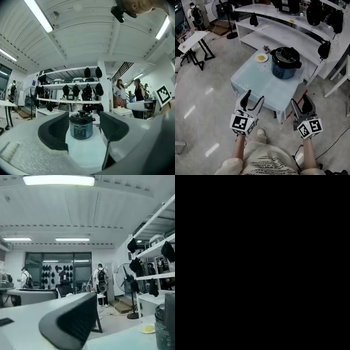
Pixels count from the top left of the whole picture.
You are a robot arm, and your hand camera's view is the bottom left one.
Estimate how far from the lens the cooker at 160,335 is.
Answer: The distance from the camera to the cooker at 160,335 is 1.1 feet.
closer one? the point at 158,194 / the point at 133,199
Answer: For the point at 158,194 versus the point at 133,199, closer to the camera is the point at 158,194.
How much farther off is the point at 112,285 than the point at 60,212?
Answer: Behind the point at 60,212, at a greater camera distance, sits the point at 112,285, by 6.3 feet.
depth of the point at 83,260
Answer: The camera depth at the point at 83,260 is 18.4 feet.
